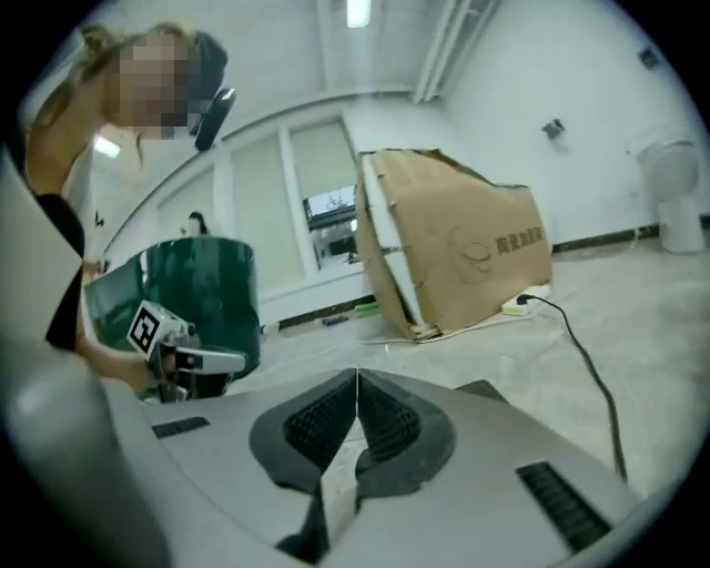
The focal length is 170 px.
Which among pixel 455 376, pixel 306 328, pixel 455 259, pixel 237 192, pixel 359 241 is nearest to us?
pixel 455 376

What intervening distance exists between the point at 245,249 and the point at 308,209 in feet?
4.931

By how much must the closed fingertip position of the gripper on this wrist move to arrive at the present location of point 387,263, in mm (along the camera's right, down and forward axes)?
(101, -117, 380)

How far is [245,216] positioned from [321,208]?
97.7cm

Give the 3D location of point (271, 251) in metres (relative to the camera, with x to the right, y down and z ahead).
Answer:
(-0.988, -0.393, 1.806)

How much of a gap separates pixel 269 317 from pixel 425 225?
1711 mm

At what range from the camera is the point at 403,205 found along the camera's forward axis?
0.465 m

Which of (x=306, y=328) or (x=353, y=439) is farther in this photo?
(x=306, y=328)

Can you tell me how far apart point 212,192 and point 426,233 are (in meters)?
2.893

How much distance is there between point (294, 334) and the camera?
1.208 m

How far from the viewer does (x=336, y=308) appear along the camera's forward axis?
1.654 meters

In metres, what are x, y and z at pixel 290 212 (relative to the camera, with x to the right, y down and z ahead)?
(-0.777, -0.856, 1.804)

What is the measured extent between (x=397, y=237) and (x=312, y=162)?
210.4 cm

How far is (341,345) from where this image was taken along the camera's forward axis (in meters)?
0.687

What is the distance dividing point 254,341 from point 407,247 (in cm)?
70.8

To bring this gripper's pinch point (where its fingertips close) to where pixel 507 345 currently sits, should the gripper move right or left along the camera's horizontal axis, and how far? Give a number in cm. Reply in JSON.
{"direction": "right", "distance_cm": 35.6}

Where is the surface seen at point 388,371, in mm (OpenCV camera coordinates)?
(82, 216, 388)

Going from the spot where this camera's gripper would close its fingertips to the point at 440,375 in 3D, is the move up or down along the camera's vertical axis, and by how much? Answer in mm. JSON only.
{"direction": "down", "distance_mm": 136}

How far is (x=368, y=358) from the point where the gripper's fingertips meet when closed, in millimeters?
426

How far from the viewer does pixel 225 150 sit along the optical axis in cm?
168.1

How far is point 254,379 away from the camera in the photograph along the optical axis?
0.509 metres

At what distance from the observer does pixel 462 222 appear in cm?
46.8

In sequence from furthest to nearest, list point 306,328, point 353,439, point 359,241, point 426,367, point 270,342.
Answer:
point 306,328, point 270,342, point 359,241, point 426,367, point 353,439

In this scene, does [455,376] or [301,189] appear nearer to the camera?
[455,376]

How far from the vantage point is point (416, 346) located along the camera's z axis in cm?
46.9

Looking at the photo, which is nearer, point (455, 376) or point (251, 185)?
point (455, 376)

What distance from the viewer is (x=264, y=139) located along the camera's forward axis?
1.804 metres
